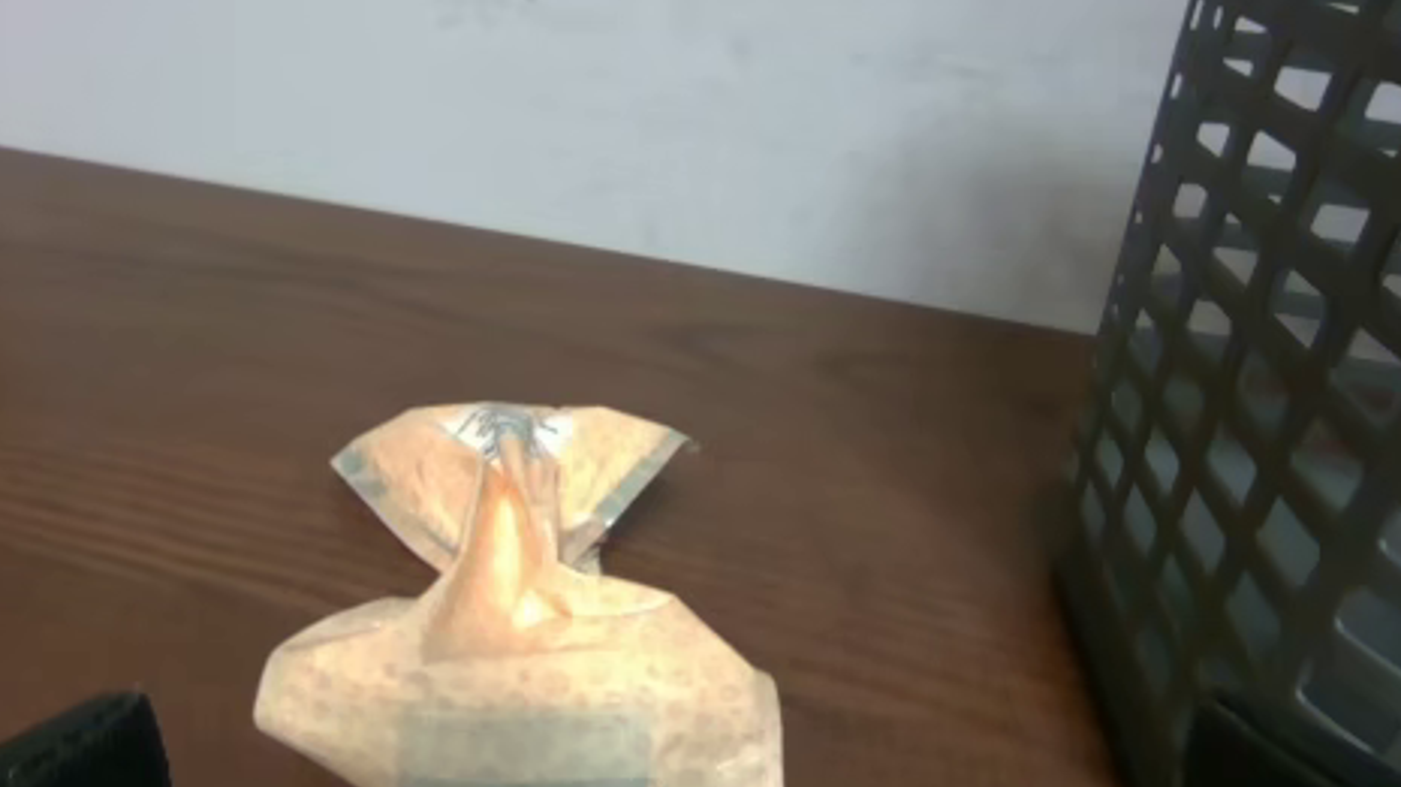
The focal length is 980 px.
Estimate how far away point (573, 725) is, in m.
0.262
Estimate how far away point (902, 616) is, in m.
0.365
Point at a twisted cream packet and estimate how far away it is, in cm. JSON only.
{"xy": [531, 704], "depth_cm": 26.0}
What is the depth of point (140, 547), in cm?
34.6
